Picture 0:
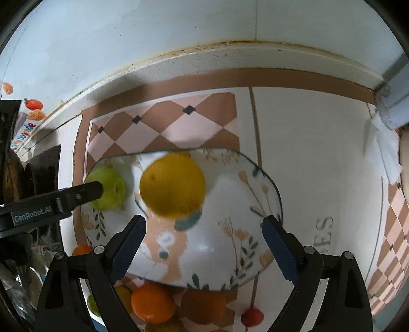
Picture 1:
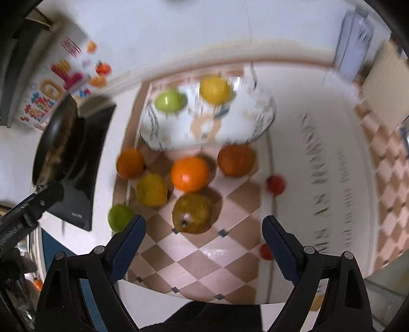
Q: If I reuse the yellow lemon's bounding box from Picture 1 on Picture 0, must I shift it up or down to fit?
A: Down.
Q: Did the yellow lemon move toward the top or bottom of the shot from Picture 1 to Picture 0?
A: Bottom.
